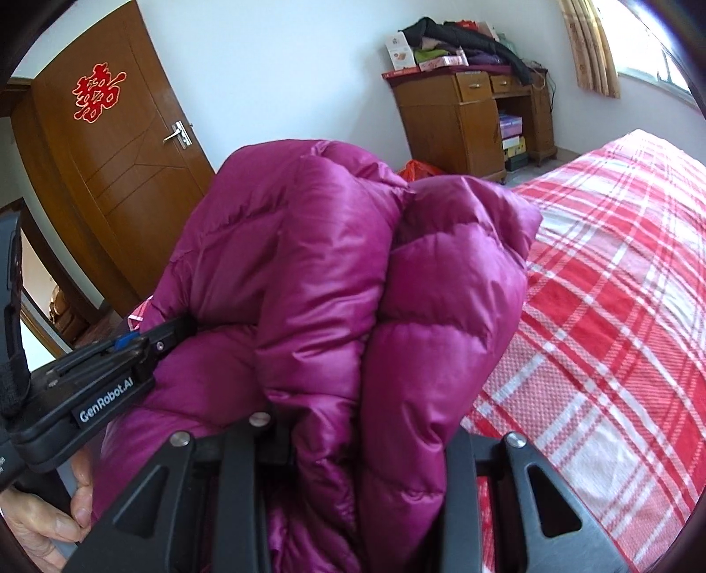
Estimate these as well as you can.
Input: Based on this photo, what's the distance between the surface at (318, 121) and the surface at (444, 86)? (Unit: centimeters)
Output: Approx. 76.6 cm
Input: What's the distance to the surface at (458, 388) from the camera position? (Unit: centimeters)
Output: Approx. 6.7 cm
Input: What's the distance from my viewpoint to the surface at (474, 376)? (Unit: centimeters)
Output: Approx. 7.0 cm
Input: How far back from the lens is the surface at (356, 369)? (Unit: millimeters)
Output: Approx. 80 mm
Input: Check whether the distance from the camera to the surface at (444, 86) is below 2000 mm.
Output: Yes
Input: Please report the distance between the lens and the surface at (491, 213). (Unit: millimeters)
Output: Approx. 94 mm
